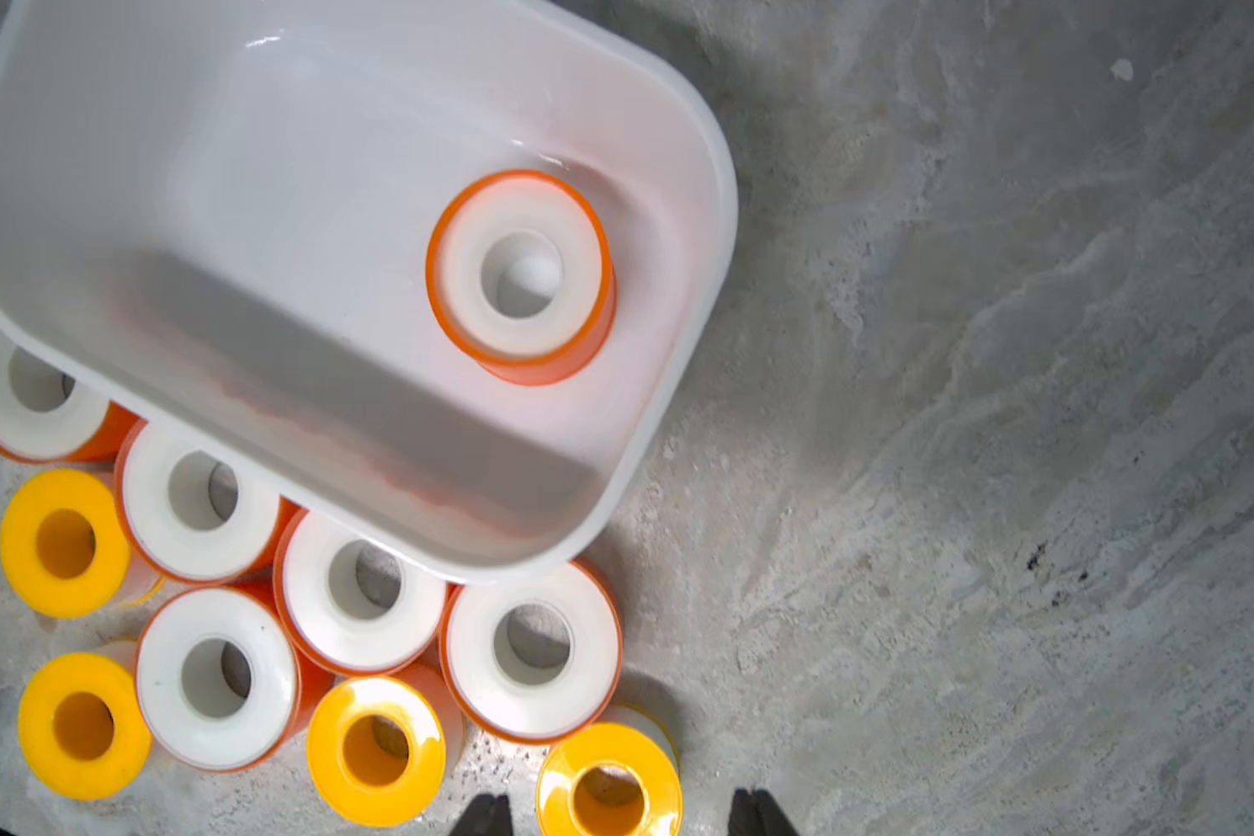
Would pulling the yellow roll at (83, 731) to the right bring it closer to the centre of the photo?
yes
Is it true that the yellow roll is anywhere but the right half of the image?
yes
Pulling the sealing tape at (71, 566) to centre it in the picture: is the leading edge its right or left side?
right
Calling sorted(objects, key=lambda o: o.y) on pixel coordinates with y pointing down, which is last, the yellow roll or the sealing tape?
the yellow roll
